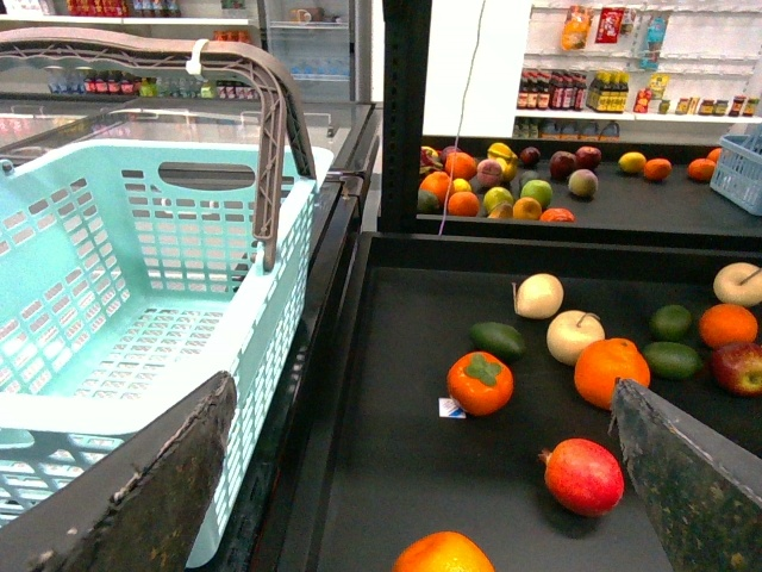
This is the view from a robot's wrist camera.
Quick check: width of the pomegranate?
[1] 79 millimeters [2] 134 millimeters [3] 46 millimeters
1
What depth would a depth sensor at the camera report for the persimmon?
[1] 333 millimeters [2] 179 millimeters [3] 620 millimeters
3
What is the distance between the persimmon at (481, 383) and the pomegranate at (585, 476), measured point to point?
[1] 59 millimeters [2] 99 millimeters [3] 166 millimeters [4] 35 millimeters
3
